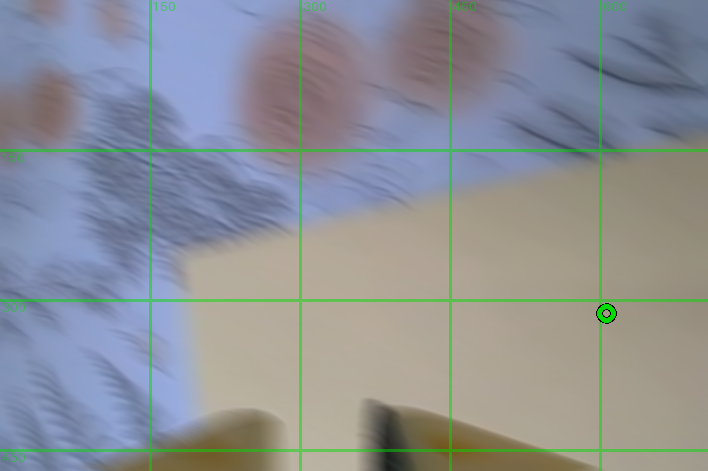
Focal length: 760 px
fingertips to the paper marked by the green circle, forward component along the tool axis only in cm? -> 5.8cm or so.
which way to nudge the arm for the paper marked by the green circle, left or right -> Right for the paper marked by the green circle.
